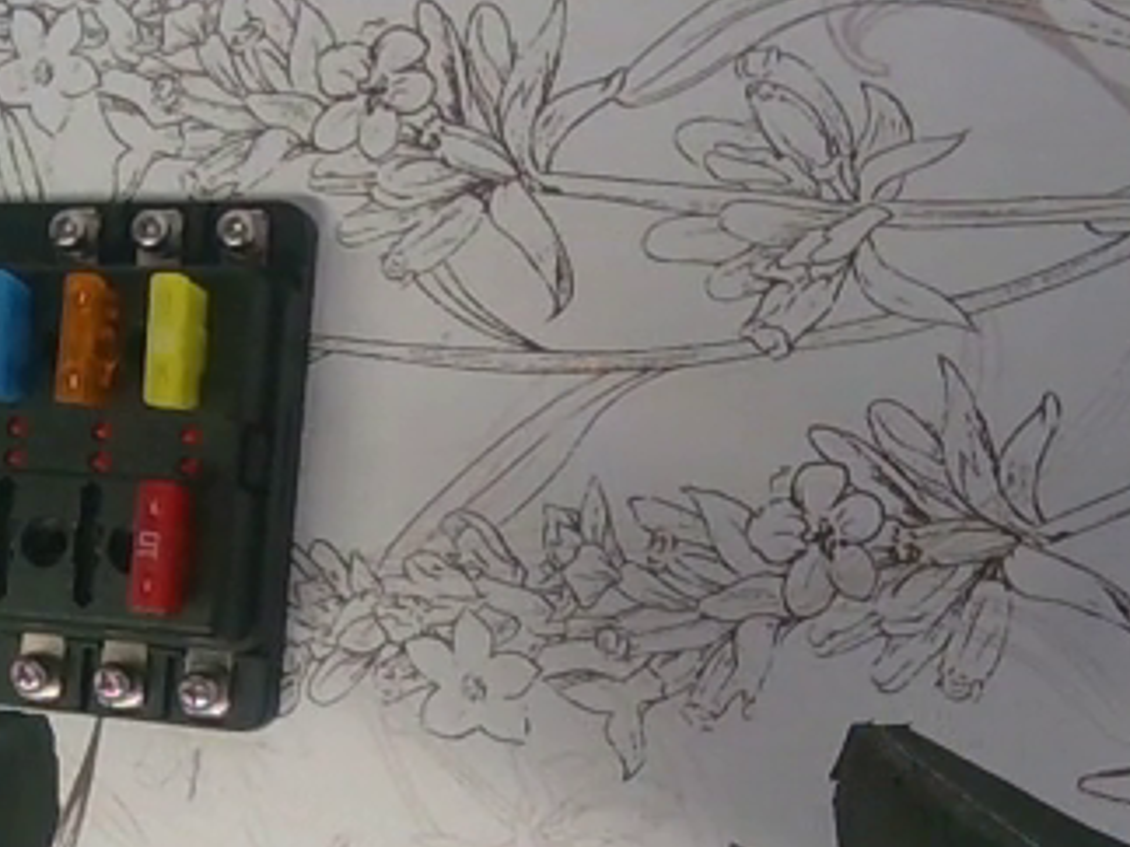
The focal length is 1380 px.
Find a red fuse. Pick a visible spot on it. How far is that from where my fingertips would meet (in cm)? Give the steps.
Where the fingertips would meet: pixel (413, 752), depth ≈ 14.9 cm
Red fuse: pixel (162, 505), depth ≈ 19.9 cm
Ahead = object depth - fingertip depth = 19.9 - 14.9 = 5.0 cm
Right of the fingertips ≈ -3.8 cm
Down from the fingertips ≈ -2.9 cm
Total distance = √(ahead² + right² + down²) = √(5.0² + (-3.8)² + (-2.9)²) = 6.9 cm
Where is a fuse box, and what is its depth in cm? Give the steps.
Location: (99, 435)
Opposite edges: (67, 707), (109, 202)
Size in the image = √((109 - 67)² + (707 - 202)²) = 507 px
Actual size ≈ 8.5 cm
Depth = focal length × actual size / size in the image = 1380 × 8.5 / 507 = 23.1 cm
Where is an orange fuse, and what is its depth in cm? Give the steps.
Location: (92, 306)
Opposite edges: (89, 274), (89, 404)
Size in the image = 404 - 274 = 130 px
Actual size ≈ 1.9 cm
Depth = focal length × actual size / size in the image = 1380 × 1.9 / 130 = 20.2 cm
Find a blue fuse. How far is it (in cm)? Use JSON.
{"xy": [1, 351], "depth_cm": 20.8}
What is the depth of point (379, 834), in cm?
21.8
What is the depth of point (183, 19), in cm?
23.3
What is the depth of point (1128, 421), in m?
0.192
